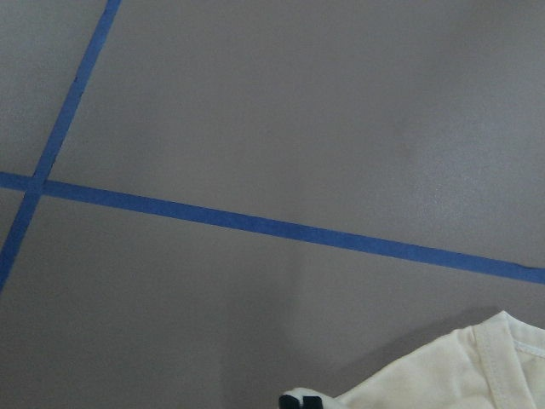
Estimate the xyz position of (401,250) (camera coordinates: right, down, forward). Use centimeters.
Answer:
(7.7, 2.7, 23.9)

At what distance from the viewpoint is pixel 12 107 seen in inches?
10.41

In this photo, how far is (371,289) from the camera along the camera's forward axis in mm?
230

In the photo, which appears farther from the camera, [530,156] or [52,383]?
[530,156]

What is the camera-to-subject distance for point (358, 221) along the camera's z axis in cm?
24.5

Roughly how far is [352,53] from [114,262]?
0.218 metres

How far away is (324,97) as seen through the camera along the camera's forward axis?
276 mm

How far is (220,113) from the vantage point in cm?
26.8

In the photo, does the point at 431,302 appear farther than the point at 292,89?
No

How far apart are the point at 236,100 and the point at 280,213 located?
88mm

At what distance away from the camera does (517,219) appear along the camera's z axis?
250mm

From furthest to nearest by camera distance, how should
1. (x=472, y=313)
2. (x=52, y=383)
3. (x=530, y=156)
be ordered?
(x=530, y=156) → (x=472, y=313) → (x=52, y=383)

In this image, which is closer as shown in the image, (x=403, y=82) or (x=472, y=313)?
(x=472, y=313)

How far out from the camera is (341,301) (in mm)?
227

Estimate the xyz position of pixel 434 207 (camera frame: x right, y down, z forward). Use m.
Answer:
(0.102, 0.000, 0.250)

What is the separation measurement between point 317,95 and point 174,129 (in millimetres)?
100

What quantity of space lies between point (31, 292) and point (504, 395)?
263mm

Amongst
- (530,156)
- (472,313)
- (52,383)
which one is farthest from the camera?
(530,156)

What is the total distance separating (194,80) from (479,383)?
0.255 m

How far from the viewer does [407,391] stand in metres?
0.207

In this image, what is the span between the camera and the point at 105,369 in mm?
210

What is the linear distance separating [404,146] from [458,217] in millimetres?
58

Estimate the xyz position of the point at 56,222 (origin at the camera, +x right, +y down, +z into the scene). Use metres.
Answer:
(-0.130, 0.010, 0.237)
